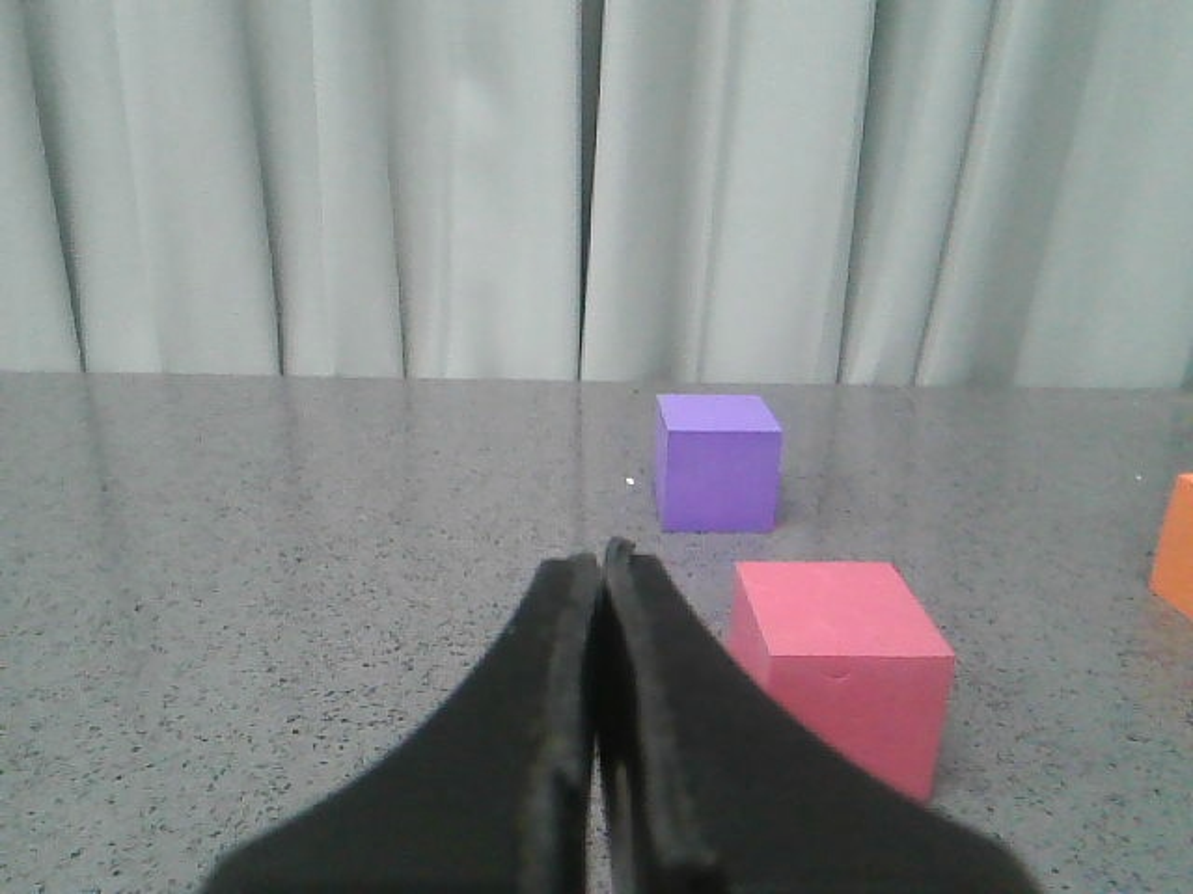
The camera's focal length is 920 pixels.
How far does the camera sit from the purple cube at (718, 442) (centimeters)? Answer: ~47.9 cm.
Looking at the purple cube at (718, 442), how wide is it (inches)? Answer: ~2.5 in.
